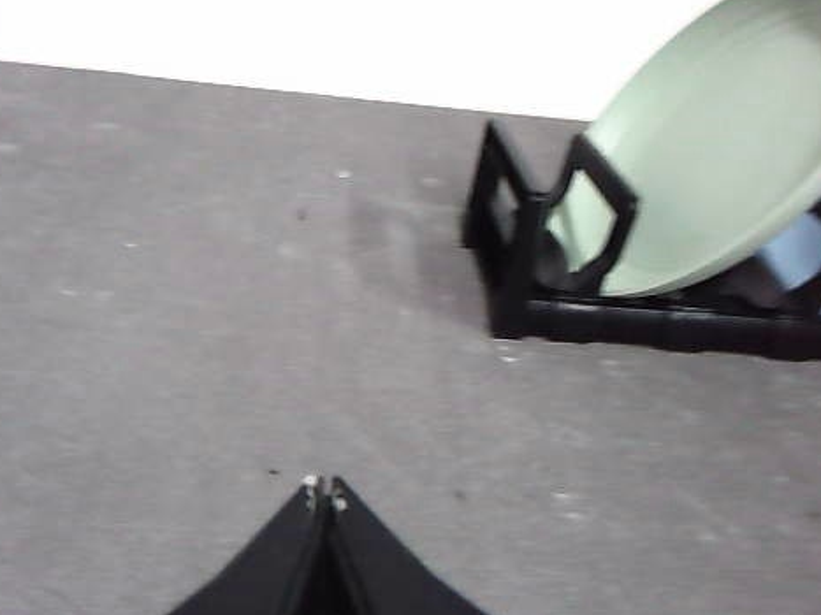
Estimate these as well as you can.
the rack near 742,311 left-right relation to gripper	right
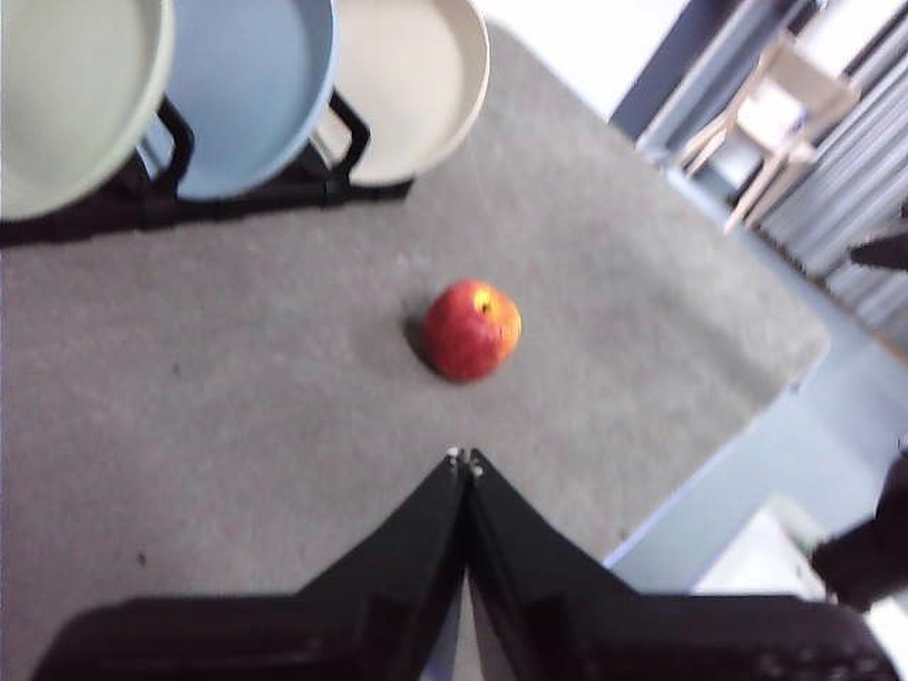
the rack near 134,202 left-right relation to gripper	left
